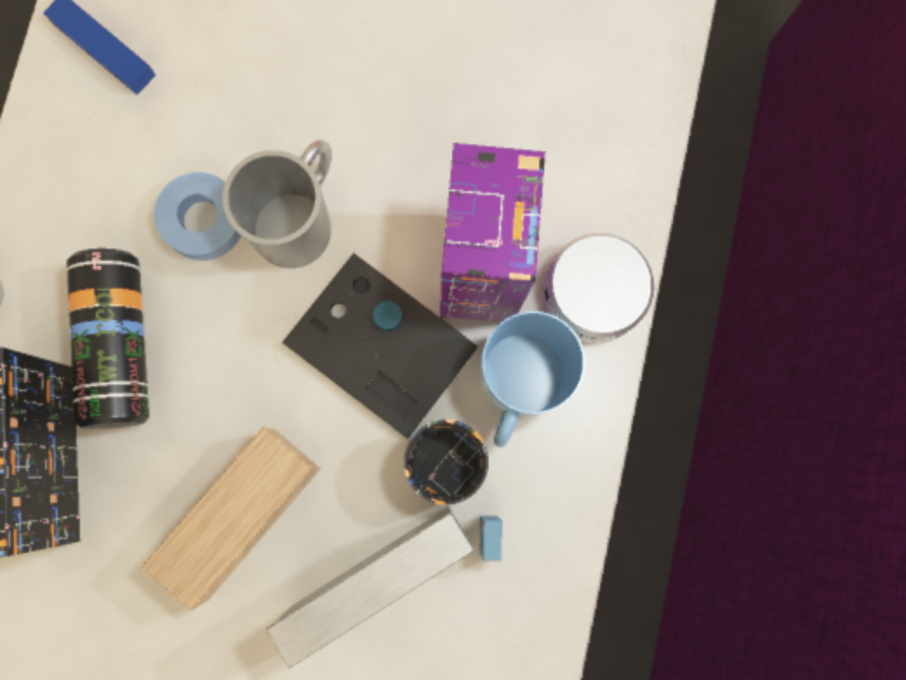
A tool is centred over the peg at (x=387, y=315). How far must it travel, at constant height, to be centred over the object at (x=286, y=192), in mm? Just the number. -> 111
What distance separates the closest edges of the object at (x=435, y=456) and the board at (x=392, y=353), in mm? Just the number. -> 6
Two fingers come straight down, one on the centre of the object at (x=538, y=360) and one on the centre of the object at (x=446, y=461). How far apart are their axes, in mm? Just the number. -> 94
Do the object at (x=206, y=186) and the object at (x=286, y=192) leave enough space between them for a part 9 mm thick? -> No
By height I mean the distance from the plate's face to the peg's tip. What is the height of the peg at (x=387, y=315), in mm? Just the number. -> 10
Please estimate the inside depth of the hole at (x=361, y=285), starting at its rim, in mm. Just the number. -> 9
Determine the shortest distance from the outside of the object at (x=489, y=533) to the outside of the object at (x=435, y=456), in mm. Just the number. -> 19
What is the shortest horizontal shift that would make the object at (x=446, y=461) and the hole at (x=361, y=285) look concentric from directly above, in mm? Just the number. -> 158
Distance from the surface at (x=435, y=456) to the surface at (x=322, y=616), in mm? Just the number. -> 160
